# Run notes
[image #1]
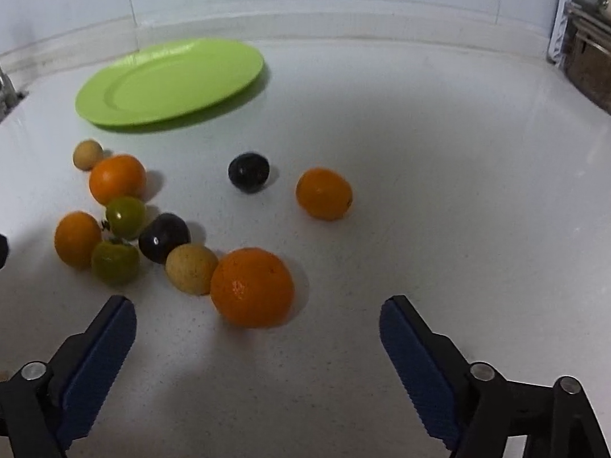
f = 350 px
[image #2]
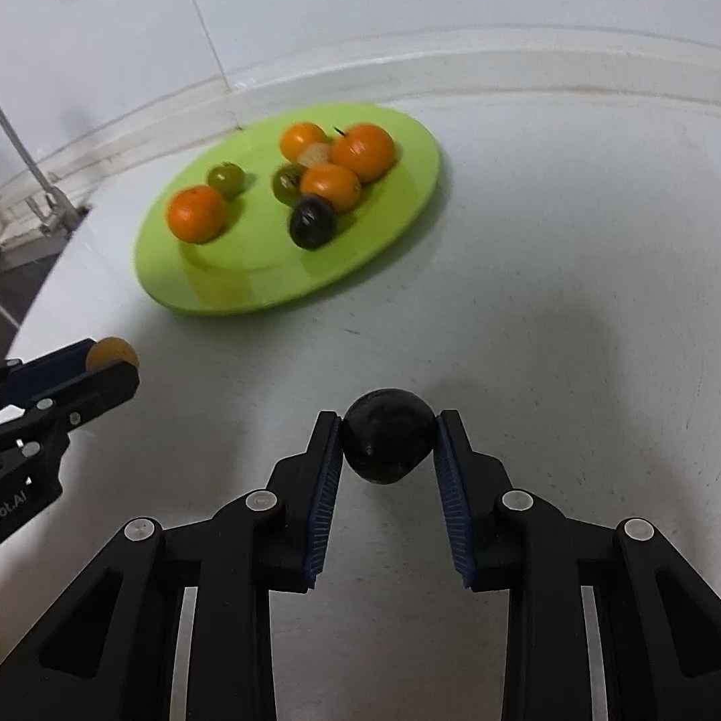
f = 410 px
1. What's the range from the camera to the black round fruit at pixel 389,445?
10.8 cm, roughly.
